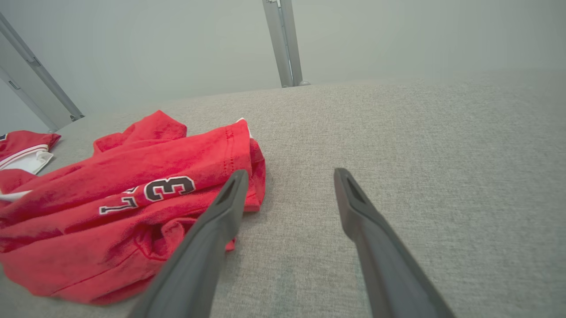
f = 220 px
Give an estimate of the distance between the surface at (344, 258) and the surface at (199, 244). around 107 mm
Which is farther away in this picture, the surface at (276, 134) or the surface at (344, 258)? the surface at (276, 134)
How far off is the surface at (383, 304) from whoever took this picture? around 58 mm
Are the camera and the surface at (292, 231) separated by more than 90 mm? yes
